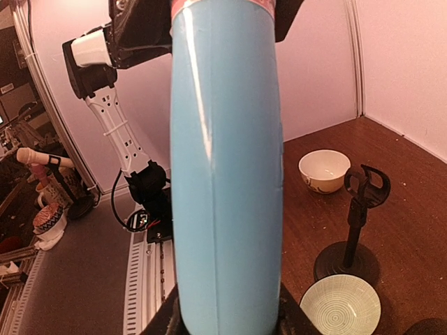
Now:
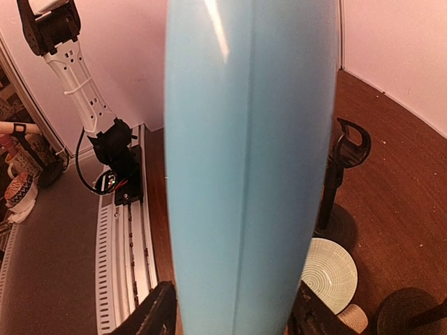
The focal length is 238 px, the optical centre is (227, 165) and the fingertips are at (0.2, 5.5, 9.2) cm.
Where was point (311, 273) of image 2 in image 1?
[337, 308]
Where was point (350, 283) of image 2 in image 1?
[374, 315]
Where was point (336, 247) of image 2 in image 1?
[361, 282]
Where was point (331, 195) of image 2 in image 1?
[356, 234]
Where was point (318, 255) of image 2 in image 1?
[343, 290]
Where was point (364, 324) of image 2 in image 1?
out of view
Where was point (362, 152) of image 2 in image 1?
[383, 194]
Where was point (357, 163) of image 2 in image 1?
[379, 203]
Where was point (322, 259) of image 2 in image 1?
[347, 294]
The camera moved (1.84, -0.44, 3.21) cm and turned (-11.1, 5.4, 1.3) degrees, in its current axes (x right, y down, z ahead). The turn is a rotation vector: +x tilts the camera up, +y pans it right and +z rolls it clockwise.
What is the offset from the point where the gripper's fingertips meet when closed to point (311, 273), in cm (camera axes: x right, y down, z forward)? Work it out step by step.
Same point in image 1: (337, 308)
Lens distortion: too large to triangulate
Estimated depth ≈ 28.7 cm
Right of the camera ≈ 11.6 cm
Down from the camera ≈ 14.7 cm
Offset = (right, down, depth) - fingertips = (11.6, 14.7, 28.7) - (0.2, 5.5, 9.2) = (11.4, 9.2, 19.5) cm
Is that point where the fingertips would close? no
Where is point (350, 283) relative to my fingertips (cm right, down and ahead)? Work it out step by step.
Same point in image 1: (374, 315)
Lens distortion: too large to triangulate
Estimated depth ≈ 23.7 cm
Right of the camera ≈ 15.1 cm
Down from the camera ≈ 14.3 cm
Offset = (right, down, depth) - fingertips = (15.1, 14.3, 23.7) - (0.2, 5.5, 9.2) = (14.9, 8.8, 14.5) cm
Is that point where the fingertips would close? no
